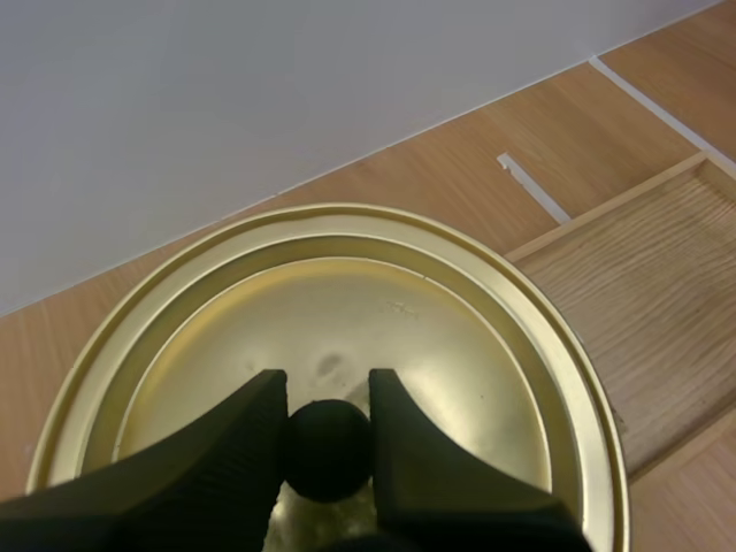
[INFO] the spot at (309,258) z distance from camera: 17.6cm
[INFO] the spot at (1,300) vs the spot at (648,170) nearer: the spot at (1,300)
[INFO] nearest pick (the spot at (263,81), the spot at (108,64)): the spot at (108,64)
